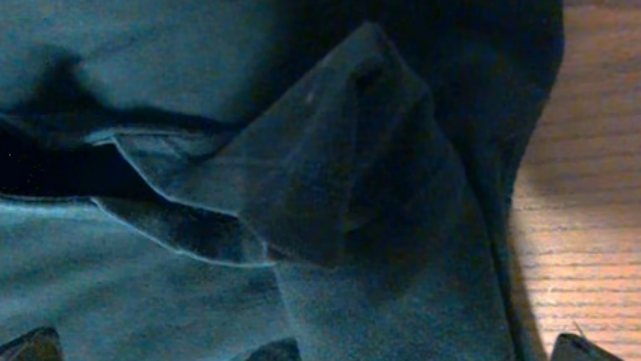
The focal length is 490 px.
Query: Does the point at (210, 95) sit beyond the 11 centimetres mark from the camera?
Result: yes
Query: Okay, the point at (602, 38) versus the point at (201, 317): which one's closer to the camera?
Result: the point at (602, 38)
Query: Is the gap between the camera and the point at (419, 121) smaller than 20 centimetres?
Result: yes
